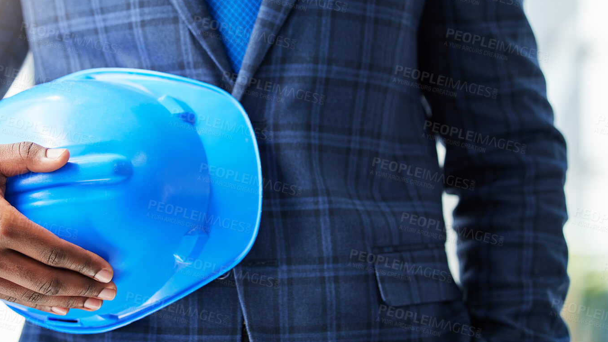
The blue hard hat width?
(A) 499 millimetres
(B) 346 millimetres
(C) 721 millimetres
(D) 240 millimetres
D
